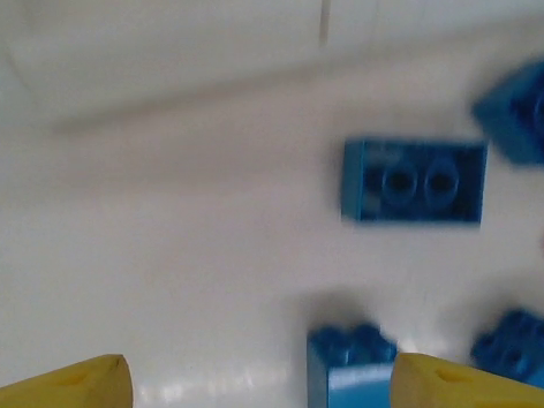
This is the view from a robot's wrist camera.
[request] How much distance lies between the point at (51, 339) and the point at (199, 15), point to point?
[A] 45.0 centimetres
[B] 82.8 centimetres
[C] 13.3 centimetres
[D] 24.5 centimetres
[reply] [C] 13.3 centimetres
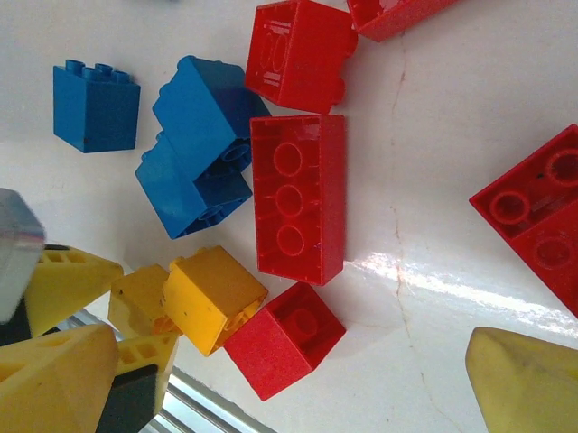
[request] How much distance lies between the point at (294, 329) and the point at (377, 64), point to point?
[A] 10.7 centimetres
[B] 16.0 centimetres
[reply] [A] 10.7 centimetres
